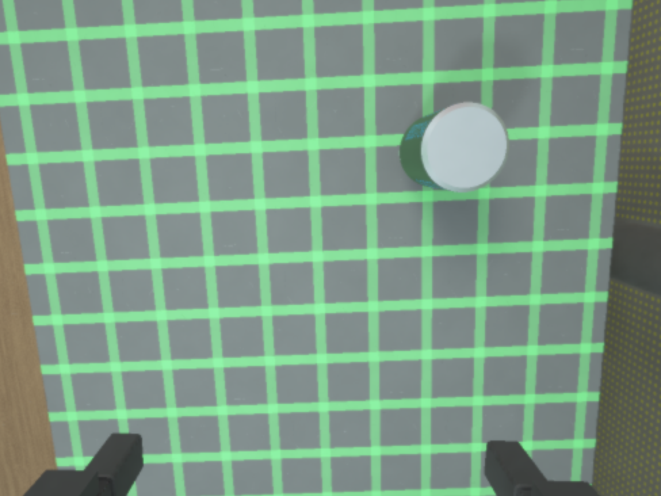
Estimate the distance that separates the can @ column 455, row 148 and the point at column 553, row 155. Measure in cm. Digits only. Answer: 17.4
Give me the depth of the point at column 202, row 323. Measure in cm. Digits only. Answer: 56.2
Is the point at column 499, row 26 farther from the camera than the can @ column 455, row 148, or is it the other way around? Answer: point at column 499, row 26
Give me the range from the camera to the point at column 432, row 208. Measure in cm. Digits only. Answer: 55.5
